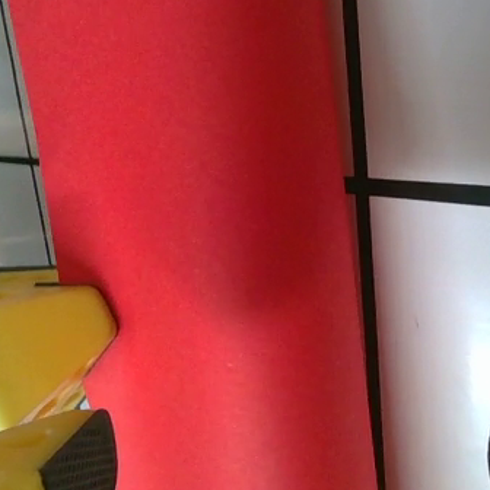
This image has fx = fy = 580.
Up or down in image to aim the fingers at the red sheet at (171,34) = up
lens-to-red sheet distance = 11.7 centimetres
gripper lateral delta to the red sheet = 2.6 centimetres to the left
